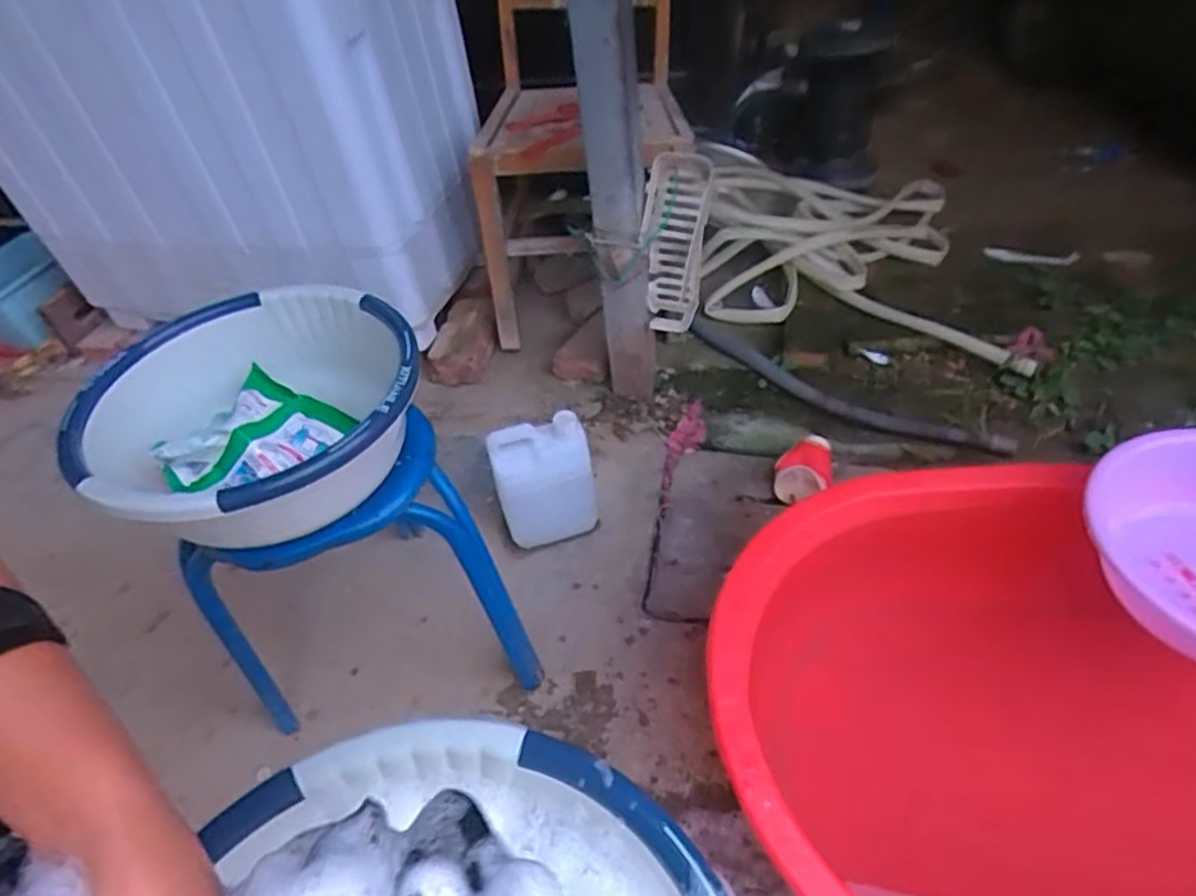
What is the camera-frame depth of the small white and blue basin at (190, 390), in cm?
77.2
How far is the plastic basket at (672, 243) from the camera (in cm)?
123.1
